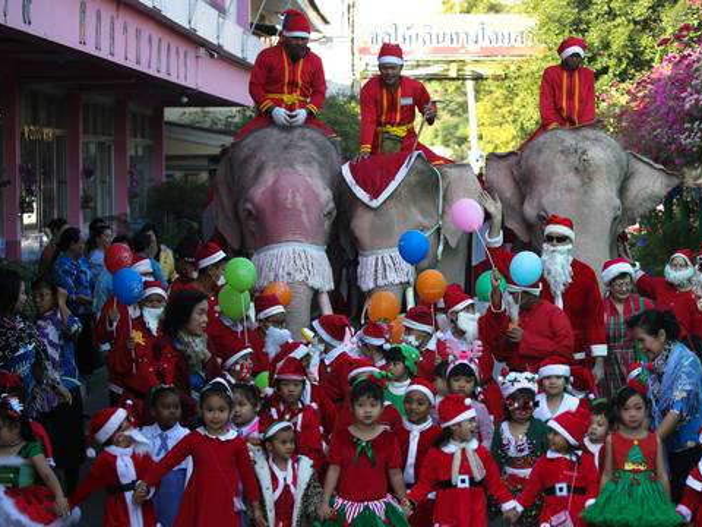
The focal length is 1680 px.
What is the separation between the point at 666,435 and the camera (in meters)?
9.83

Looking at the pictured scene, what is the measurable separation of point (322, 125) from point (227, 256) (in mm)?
1567

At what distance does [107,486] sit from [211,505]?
0.58 meters

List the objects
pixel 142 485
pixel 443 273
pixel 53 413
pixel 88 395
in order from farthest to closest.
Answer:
pixel 88 395 > pixel 443 273 > pixel 53 413 > pixel 142 485

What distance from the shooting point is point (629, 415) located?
28.8ft

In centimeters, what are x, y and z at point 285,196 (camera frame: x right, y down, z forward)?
(-49, -50, 1262)

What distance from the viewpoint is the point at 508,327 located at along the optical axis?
10642mm

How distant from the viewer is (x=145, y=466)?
915cm

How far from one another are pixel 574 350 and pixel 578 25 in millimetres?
26058

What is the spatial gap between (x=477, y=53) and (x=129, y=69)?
50418 mm

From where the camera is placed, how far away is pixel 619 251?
47.9 feet

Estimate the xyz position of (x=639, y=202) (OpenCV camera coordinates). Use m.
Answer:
(2.48, -0.52, 14.39)

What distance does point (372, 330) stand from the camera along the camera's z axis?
11.0 meters

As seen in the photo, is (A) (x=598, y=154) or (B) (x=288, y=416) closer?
(B) (x=288, y=416)

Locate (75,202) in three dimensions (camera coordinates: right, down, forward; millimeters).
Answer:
(-4312, -950, 26434)

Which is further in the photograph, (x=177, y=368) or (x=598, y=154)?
(x=598, y=154)

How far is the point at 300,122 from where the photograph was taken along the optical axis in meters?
13.6

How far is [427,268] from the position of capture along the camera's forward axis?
43.3 ft

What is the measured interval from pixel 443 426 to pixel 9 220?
45.6 ft

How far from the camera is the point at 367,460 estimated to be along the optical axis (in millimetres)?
9071

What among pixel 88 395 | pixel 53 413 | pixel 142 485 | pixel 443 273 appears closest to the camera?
pixel 142 485

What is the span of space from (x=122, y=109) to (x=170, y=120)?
39.8 ft

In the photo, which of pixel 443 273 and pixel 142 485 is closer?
pixel 142 485
